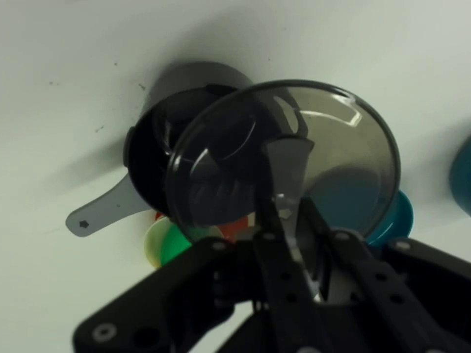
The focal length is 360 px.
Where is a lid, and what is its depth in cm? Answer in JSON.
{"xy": [241, 152], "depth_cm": 17.8}
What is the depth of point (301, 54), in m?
0.30
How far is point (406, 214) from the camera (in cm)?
36.0
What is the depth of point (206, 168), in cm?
18.1
